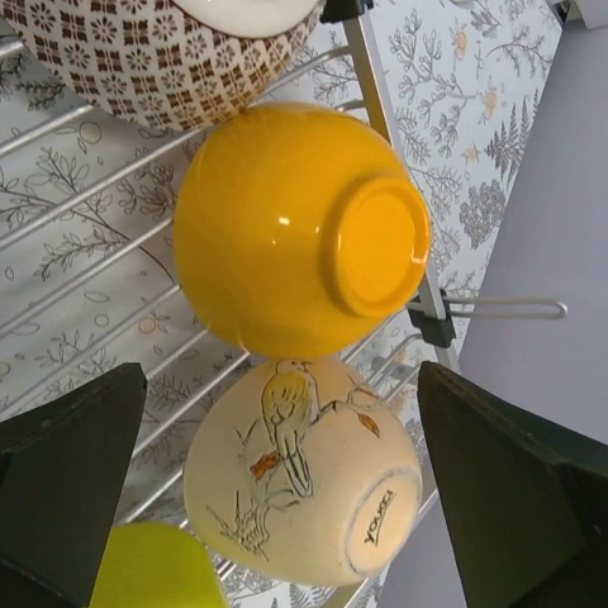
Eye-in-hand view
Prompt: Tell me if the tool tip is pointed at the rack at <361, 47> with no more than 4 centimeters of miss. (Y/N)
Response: N

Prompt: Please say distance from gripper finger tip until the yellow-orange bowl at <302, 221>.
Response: 0.052 meters

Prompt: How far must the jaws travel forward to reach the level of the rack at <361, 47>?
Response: 0.131 meters

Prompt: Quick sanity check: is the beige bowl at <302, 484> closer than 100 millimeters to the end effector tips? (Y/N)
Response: Y

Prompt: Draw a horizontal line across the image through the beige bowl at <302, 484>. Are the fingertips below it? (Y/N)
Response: N

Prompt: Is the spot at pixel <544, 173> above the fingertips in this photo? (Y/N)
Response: Y

